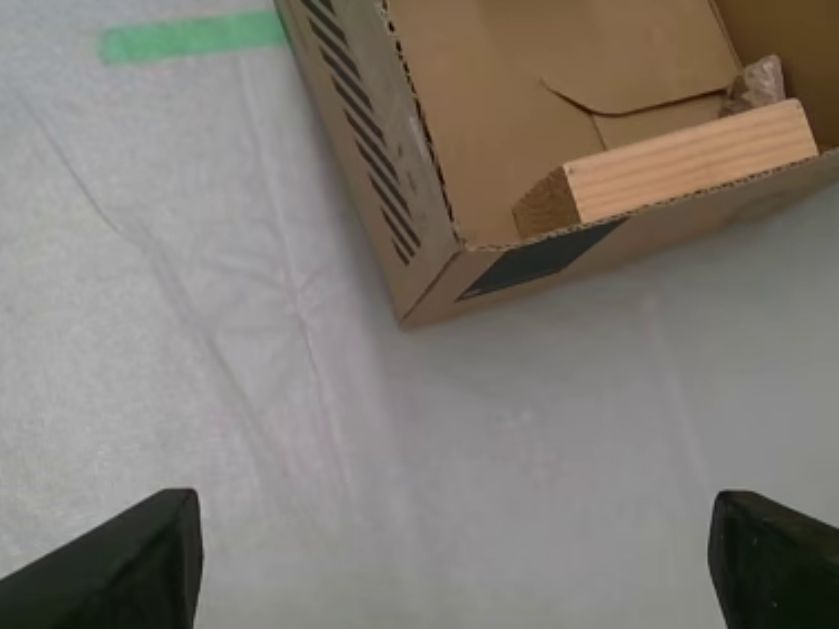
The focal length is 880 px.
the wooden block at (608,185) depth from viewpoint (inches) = 13.3
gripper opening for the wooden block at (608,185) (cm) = 2.4
